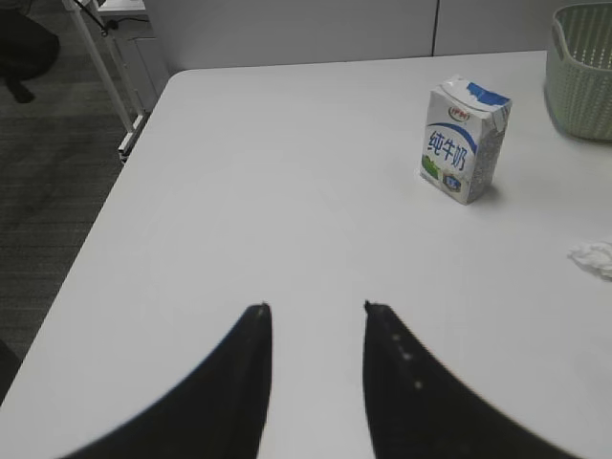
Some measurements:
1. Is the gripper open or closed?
It's open.
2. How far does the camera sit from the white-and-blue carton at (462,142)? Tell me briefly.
0.425 m.
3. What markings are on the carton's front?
It has blue Chinese characters on a white background, with blue and green areas below.
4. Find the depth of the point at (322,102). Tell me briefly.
0.613 m or so.
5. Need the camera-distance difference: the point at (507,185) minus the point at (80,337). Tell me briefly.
Around 0.089 m deeper.
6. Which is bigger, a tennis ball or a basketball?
A basketball.
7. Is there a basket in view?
Yes, at the right edge.
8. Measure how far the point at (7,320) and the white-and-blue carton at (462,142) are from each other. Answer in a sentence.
My estimate is 1.265 m.
